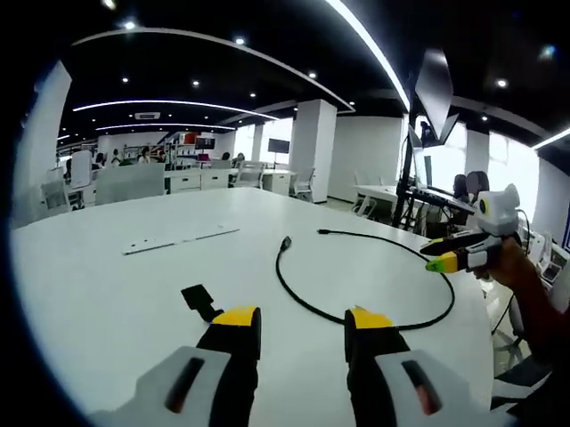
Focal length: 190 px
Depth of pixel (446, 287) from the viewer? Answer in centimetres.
approximately 25.7 cm
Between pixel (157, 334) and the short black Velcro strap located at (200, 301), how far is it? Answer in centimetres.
approximately 7.8 cm
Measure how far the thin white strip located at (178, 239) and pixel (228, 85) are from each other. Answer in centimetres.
approximately 446.1 cm
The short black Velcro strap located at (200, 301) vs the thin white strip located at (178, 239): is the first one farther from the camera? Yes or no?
no
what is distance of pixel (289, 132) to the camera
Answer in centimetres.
approximately 541.4 cm
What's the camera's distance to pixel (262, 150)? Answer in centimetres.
approximately 568.1 cm
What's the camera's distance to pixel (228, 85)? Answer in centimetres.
approximately 327.2 cm
